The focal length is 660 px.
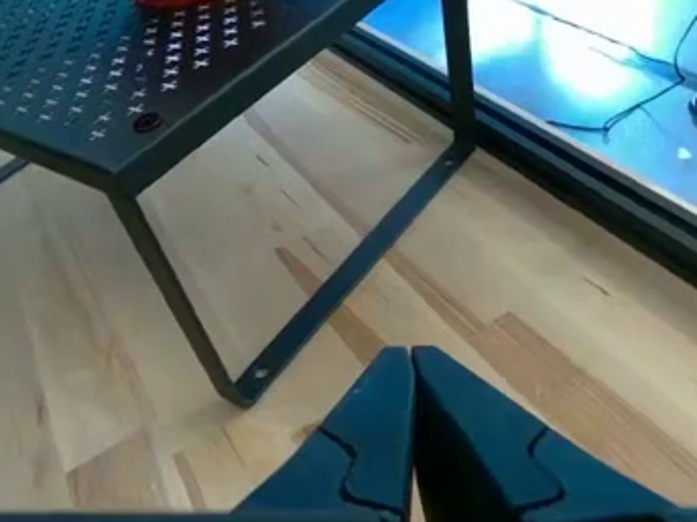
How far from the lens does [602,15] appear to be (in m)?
2.215

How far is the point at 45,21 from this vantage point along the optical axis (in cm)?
30.7

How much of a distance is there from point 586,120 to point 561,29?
0.570m

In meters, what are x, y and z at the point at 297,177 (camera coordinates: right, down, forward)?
(-0.032, -0.052, 0.414)

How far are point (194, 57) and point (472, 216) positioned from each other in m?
0.174

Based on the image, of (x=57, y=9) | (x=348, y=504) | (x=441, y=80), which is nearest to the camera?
(x=348, y=504)

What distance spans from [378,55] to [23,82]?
0.917 ft

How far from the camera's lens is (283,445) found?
276 mm

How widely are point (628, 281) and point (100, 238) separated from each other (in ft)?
0.996

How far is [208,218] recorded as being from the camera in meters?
0.402

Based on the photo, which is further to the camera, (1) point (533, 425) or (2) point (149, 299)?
(2) point (149, 299)

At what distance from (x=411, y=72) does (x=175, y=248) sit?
202 millimetres

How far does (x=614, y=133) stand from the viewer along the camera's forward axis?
1.740 m

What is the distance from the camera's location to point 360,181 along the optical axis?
398 mm

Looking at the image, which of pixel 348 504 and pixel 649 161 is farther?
pixel 649 161

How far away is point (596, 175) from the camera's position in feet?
1.101

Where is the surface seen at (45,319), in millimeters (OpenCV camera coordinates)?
(-167, 32, 364)

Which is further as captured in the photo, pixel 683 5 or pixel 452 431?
pixel 683 5

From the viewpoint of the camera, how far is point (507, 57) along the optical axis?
213.6 centimetres

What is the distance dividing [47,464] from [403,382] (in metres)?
0.260

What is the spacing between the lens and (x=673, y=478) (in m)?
0.234

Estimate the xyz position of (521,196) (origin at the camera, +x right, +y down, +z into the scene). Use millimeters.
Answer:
(95, -36, 359)

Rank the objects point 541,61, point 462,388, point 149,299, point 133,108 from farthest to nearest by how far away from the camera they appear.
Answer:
point 541,61 → point 149,299 → point 133,108 → point 462,388
